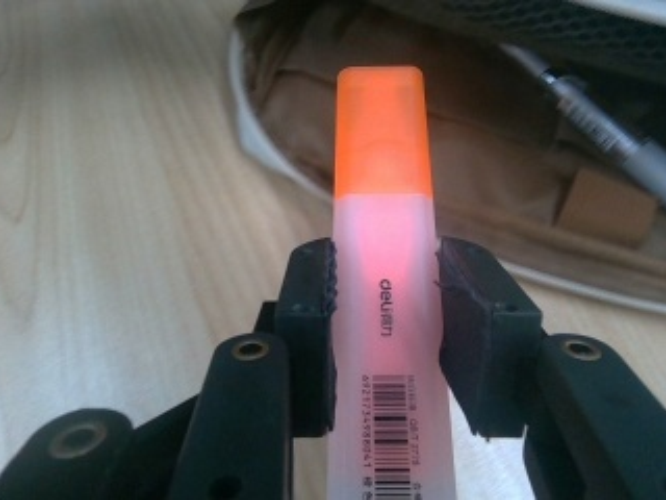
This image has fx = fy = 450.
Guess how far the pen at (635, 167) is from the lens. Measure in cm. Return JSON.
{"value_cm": 15}

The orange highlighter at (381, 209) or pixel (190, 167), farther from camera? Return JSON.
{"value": "pixel (190, 167)"}

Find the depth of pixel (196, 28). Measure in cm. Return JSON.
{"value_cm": 21}

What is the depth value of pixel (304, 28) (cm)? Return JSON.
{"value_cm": 19}

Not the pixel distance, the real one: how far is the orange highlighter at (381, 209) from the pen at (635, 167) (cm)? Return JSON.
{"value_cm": 11}

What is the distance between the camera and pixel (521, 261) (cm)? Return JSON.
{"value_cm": 15}

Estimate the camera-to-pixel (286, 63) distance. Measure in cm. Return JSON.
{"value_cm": 18}

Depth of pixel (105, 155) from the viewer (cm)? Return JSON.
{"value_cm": 18}

